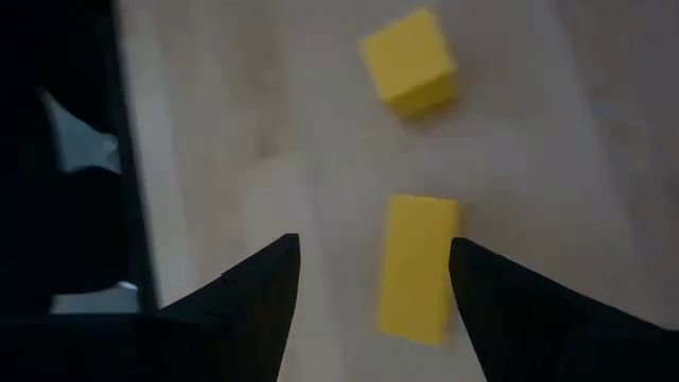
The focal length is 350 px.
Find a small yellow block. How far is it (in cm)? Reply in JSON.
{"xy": [411, 64], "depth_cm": 13.1}
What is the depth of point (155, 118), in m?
0.224
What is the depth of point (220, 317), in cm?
5.9
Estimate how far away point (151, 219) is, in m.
0.220
